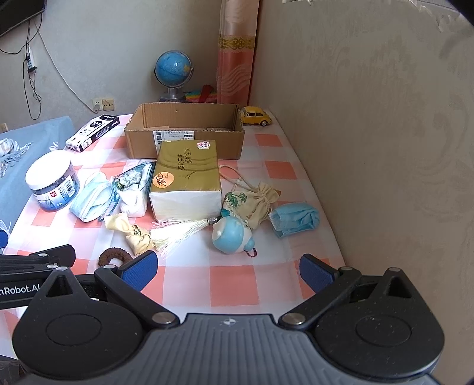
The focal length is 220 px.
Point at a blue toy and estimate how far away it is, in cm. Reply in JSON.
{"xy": [231, 234], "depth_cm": 26.0}
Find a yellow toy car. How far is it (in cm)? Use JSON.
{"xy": [251, 115], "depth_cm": 53.9}
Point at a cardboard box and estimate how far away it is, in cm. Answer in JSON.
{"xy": [101, 125], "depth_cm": 48.6}
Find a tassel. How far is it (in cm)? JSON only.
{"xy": [168, 233], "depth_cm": 30.2}
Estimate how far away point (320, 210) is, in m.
0.36
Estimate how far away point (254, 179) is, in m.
0.40
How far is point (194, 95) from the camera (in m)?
1.16
